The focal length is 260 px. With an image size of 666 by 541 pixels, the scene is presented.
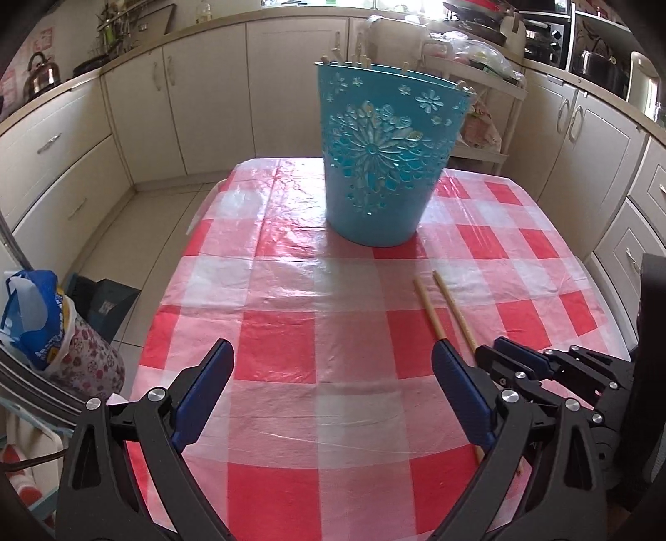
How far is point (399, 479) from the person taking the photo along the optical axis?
113 millimetres

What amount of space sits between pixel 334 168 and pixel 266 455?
0.215 meters

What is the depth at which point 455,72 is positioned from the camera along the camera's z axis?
49.9 centimetres

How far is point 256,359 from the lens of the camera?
6.45 inches

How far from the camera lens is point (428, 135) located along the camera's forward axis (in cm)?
15.1

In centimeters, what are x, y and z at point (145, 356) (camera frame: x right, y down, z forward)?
(-14.2, 6.6, 15.0)

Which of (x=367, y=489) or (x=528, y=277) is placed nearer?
(x=367, y=489)

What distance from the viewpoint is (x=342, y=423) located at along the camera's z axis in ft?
0.456

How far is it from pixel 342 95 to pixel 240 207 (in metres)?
0.175

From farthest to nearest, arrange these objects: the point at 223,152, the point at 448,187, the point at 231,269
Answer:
the point at 223,152 → the point at 448,187 → the point at 231,269

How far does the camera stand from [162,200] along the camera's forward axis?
101.9 centimetres

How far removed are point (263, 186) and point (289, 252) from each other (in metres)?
0.124

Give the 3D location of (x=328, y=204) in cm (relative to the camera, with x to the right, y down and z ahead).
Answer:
(-0.3, -6.5, 24.5)

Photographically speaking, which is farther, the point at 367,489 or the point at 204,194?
the point at 204,194

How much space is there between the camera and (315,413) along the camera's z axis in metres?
0.142

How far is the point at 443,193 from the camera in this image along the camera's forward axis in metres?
0.319

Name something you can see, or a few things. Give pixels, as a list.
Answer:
- blue bag (33, 321)

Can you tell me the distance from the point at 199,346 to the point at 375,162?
0.612ft
